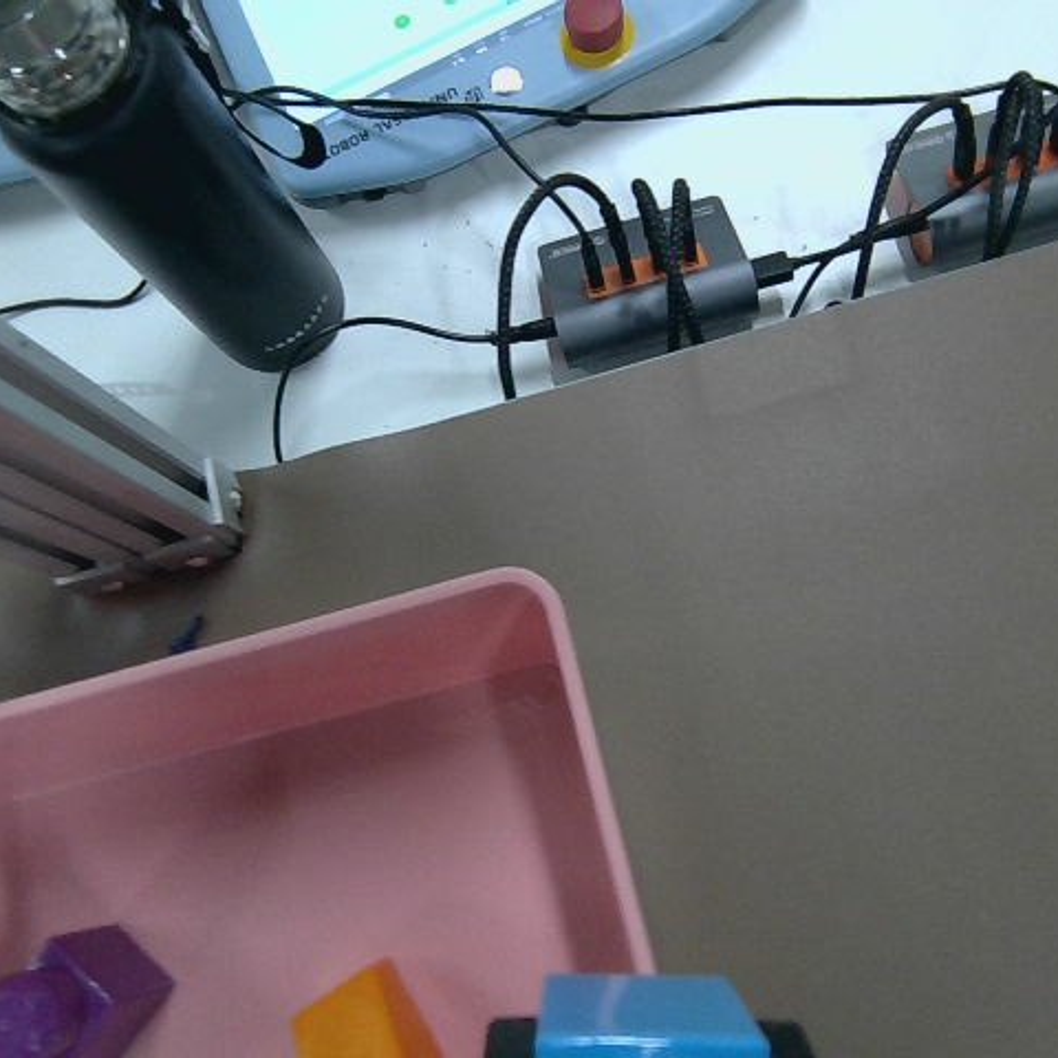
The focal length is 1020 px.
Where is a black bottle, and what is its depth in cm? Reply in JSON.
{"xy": [106, 104], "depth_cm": 35.1}
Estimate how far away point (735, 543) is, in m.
0.362
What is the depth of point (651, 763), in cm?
34.5
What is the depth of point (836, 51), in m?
0.531
